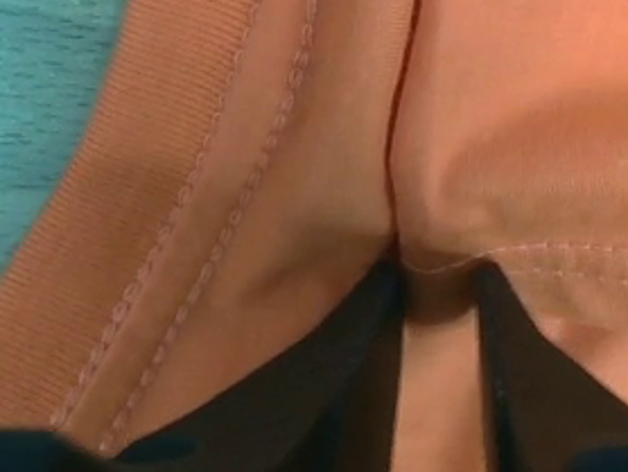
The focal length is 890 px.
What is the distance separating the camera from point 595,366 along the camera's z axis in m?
0.174

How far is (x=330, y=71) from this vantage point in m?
0.130

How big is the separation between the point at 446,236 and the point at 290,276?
0.086ft

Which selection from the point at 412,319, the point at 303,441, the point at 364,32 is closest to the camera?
the point at 303,441

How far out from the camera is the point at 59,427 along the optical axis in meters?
0.149

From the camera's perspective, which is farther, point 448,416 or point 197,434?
point 448,416

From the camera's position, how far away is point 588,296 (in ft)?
0.515

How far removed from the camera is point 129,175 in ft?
0.457

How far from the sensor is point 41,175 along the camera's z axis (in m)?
0.140

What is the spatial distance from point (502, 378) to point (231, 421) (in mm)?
28

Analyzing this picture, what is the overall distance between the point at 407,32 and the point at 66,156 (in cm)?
5.4

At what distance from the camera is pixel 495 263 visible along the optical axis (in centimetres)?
13.9

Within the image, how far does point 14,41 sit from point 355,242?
0.193 feet

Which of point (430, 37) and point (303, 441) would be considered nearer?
point (303, 441)

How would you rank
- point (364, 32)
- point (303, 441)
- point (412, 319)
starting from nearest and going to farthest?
point (303, 441), point (364, 32), point (412, 319)

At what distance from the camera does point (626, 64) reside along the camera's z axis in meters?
0.141

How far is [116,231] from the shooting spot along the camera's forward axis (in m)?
0.142

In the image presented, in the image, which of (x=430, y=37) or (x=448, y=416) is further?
(x=448, y=416)

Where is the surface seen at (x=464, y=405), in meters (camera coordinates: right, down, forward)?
(0.029, 0.033, 0.170)

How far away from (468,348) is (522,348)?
63 mm

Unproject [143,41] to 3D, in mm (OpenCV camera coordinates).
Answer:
(-24, -28, 131)

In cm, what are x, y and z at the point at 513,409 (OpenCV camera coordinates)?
(1.9, 1.7, 8.4)

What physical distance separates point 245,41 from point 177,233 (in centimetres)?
3.2
